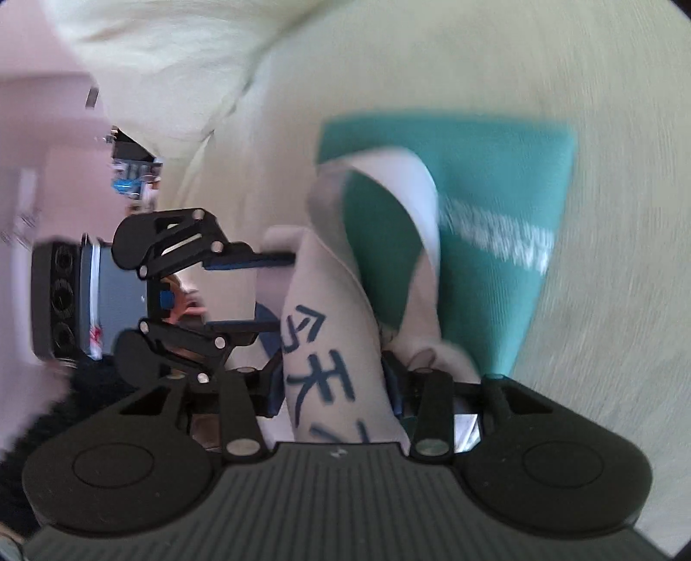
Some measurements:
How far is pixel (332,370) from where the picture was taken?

109 mm

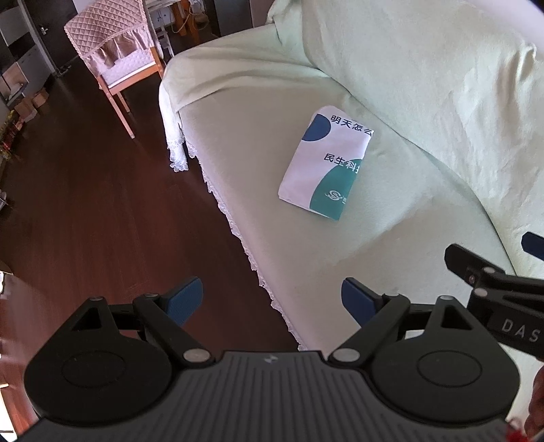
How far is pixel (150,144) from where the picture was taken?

1413 mm

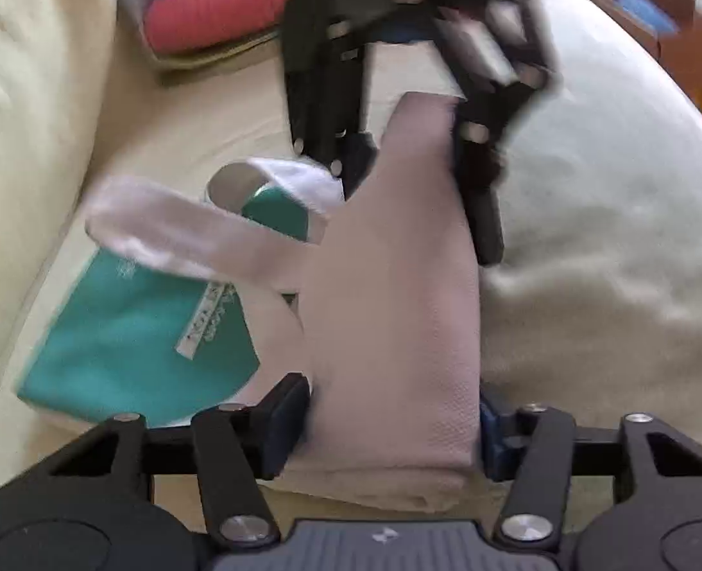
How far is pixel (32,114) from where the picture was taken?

355 mm

